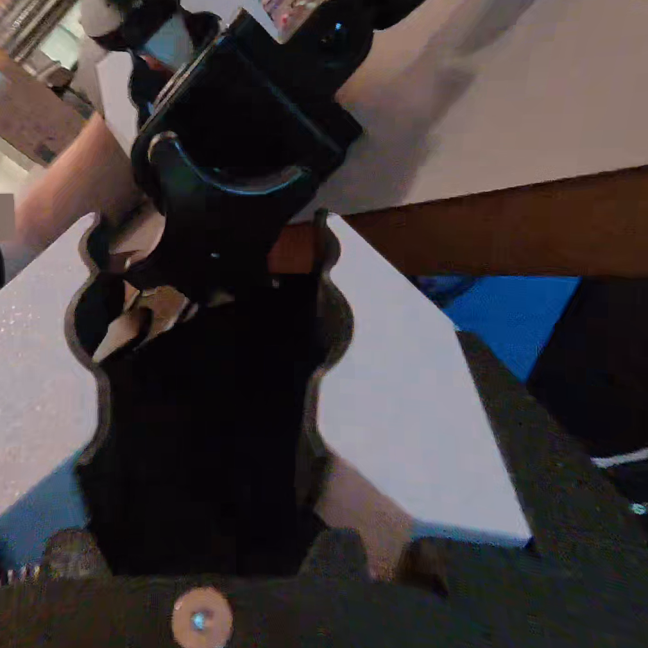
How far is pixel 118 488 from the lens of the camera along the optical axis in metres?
0.432

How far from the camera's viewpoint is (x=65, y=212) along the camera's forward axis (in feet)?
1.427

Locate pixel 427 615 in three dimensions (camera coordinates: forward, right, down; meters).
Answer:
(0.057, 0.009, 0.028)

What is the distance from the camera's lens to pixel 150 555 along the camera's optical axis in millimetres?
392

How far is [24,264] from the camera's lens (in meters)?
0.442

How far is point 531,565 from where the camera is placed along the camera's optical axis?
68 millimetres

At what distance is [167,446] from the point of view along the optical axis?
43.0 cm

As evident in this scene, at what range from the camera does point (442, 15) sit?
0.650ft

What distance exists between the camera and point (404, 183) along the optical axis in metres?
0.146

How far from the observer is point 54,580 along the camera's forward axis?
51 mm

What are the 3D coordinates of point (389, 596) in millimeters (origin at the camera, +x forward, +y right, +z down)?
(58, 5, 27)
